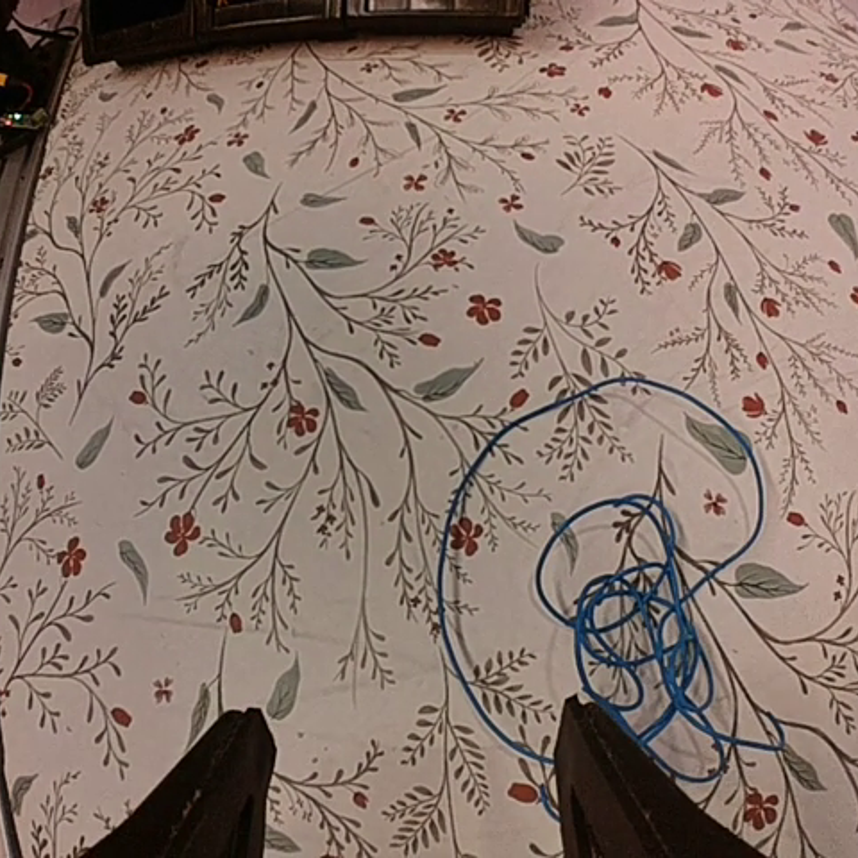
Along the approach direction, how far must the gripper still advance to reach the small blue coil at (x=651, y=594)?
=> About 101 mm along the axis.
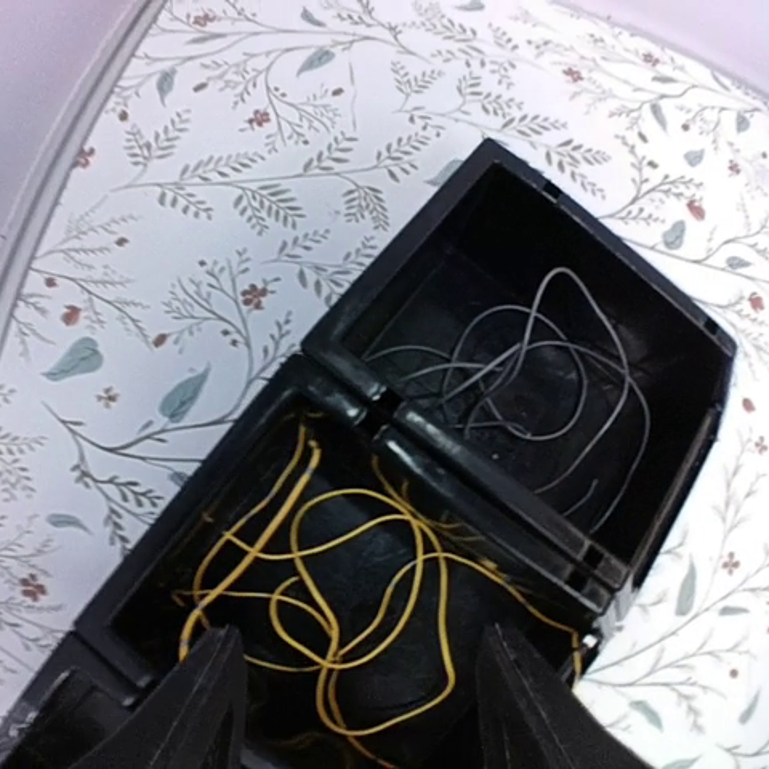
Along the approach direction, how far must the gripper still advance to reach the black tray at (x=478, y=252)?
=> About 203 mm along the axis.
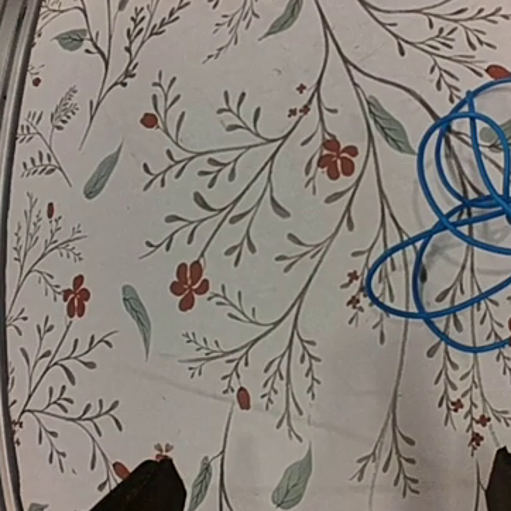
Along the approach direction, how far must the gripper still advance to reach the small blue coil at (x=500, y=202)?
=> About 74 mm along the axis.
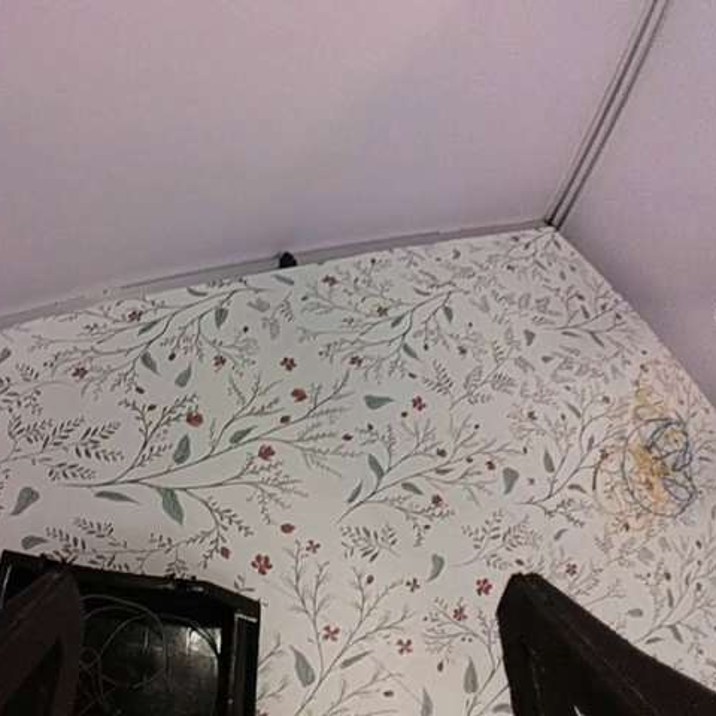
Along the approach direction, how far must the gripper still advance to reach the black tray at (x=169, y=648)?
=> About 138 mm along the axis.
